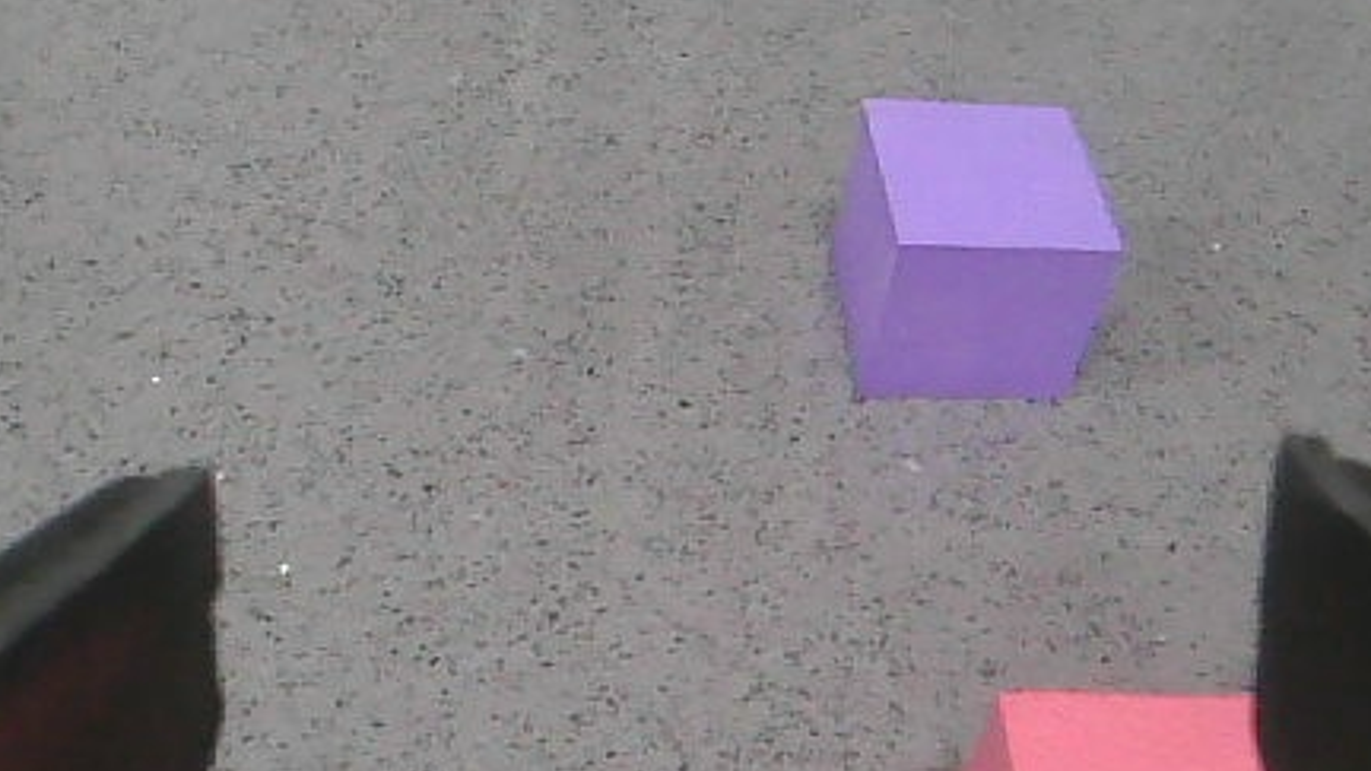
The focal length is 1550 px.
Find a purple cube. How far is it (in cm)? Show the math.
Pixel: (975, 245)
Edges: (976, 393), (981, 105)
Apparent size = √((981 − 976)² + (393 − 105)²) = 288 px
Real size ≈ 8.1 cm
Distance from the camera = focal length × real size ÷ apparent size = 1550 × 8.1 ÷ 288 = 43.6 cm
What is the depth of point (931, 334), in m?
0.420
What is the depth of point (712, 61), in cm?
54.5
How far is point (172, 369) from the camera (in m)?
0.415
